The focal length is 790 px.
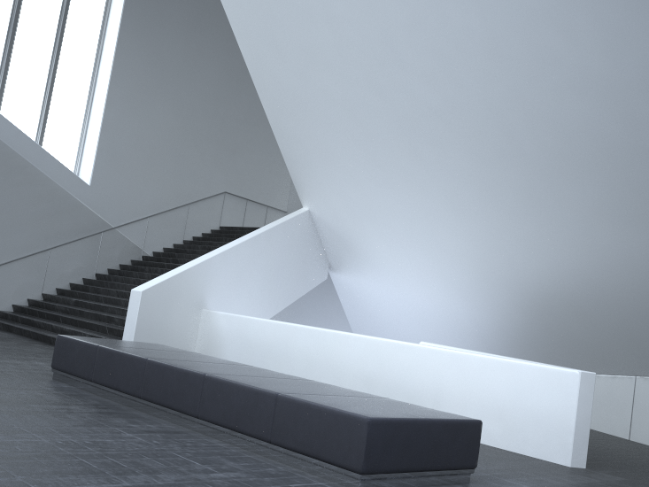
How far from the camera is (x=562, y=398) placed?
29.5 feet

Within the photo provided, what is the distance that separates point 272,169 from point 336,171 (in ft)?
36.4

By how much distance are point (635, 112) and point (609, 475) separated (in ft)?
13.6

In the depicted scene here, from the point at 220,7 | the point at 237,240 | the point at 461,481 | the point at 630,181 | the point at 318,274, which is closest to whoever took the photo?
the point at 461,481

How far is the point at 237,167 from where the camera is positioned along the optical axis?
25390 mm

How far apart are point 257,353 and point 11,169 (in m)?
8.78

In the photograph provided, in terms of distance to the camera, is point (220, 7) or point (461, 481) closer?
point (461, 481)

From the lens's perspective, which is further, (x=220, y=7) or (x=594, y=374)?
(x=220, y=7)

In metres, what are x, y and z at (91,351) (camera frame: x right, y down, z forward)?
(-2.78, 1.30, 9.62)

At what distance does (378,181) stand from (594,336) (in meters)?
4.89

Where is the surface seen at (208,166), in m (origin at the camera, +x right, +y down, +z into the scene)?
(-3.53, -2.34, 24.24)

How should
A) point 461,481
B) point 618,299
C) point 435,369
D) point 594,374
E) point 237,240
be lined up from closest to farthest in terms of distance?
1. point 461,481
2. point 594,374
3. point 435,369
4. point 618,299
5. point 237,240

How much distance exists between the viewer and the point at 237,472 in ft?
20.4

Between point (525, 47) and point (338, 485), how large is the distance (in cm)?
599

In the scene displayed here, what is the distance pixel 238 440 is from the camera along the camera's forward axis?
7.30 metres

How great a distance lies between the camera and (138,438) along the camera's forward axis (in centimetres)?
706

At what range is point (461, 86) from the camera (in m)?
11.1

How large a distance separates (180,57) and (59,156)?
15.5 feet

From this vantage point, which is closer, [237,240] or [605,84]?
[605,84]

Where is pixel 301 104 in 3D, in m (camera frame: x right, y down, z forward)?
(-0.44, -2.69, 15.24)

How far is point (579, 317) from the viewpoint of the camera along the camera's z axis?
12832 millimetres

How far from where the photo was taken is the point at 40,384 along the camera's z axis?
9.65 metres

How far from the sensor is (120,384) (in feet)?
29.5
